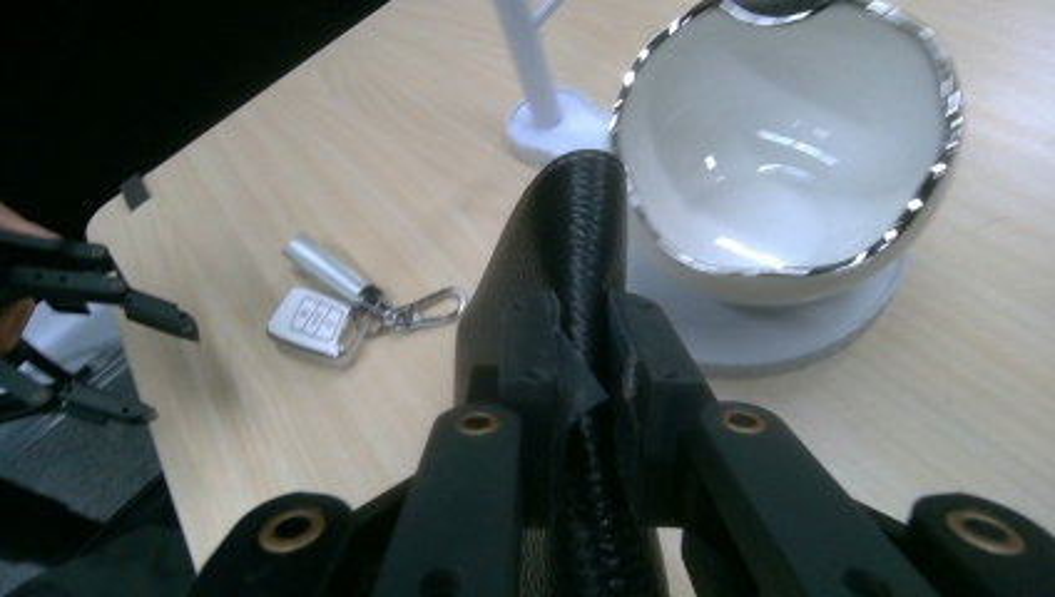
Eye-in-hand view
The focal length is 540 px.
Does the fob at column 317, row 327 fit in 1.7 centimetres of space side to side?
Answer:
No
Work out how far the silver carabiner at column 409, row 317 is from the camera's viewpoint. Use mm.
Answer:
324
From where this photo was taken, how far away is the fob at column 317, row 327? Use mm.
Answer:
320
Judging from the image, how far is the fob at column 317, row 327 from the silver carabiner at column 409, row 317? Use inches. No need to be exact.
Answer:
2
